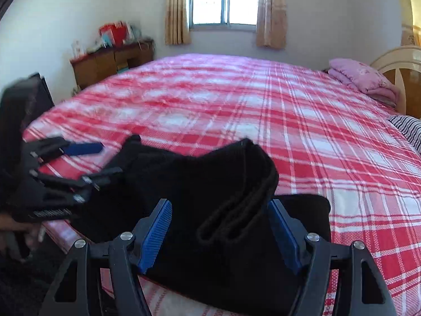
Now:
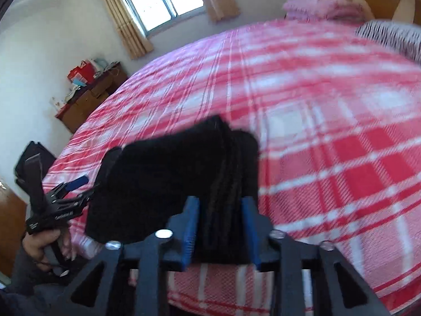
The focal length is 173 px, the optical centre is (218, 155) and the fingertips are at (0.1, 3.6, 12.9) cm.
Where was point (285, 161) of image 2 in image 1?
[346, 237]
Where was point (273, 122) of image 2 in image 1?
[337, 198]
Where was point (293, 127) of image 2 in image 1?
[351, 208]
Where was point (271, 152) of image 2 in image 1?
[336, 226]
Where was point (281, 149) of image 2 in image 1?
[342, 226]
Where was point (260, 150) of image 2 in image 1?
[329, 221]
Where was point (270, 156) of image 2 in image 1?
[336, 230]
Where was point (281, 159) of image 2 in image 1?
[343, 235]
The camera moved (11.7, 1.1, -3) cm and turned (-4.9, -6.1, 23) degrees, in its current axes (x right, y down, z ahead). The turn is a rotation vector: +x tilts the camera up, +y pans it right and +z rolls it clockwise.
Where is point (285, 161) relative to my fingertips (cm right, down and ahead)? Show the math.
Match in image 1: (346, 237)
Lens distortion: too large to triangulate
Depth by eye ≈ 15.7 cm
Right of the camera ≈ 6.5 cm
Down from the camera ≈ 0.5 cm
From the fingertips = (right, down, depth) − fingertips = (6.5, 0.5, 15.7) − (0.1, 3.6, 12.9) = (6.4, -3.1, 2.8) cm
Between the fingers? no
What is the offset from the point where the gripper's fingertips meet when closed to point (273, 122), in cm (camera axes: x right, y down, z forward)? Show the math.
Match in image 1: (337, 198)
Lens distortion: too large to triangulate
Depth by eye ≈ 19.7 cm
Right of the camera ≈ 6.6 cm
Down from the camera ≈ -3.9 cm
From the fingertips = (right, down, depth) − fingertips = (6.6, -3.9, 19.7) − (0.1, 3.6, 12.9) = (6.5, -7.5, 6.8) cm
Between the fingers? no
